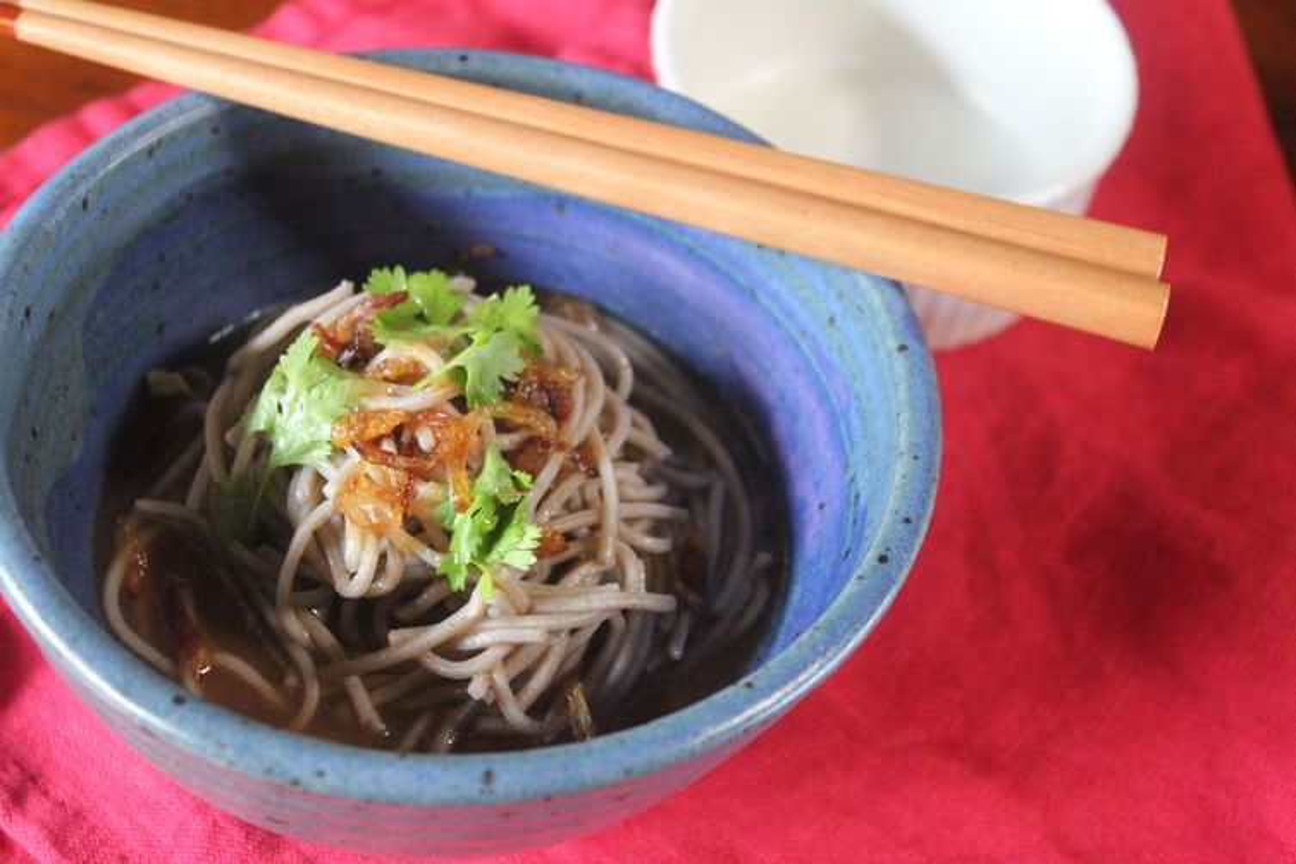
**How far does the cilantro leaf at column 491, row 525 lie from the point of view of this shot, in mm? Digits only.**
300

**check: width of the cilantro sprig at column 463, row 329 < 40 mm? Return a boolean.**
true

**How far does the camera sit from the cilantro sprig at column 463, row 329, in mm? Digits only.**
318

